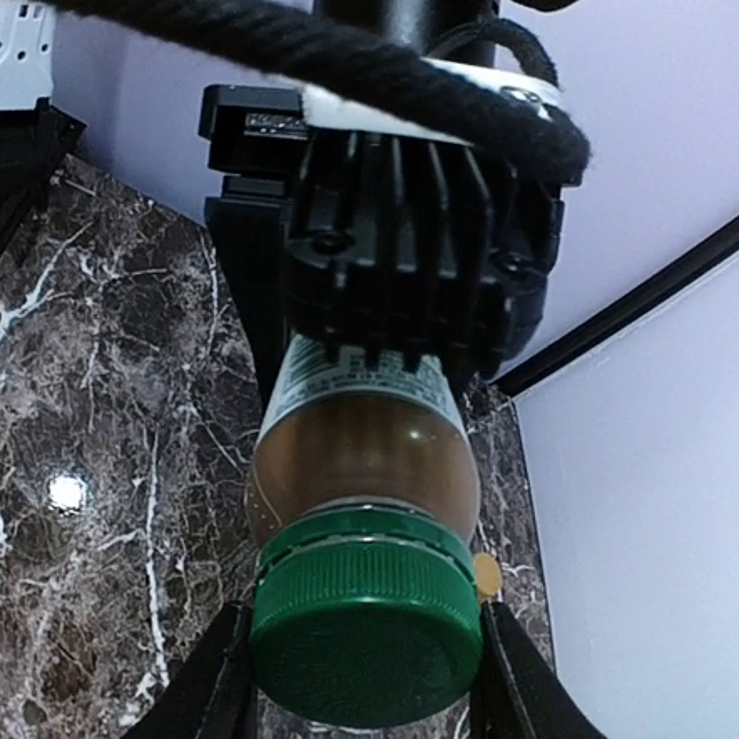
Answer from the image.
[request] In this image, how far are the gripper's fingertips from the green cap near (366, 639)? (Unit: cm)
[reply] 1.7 centimetres
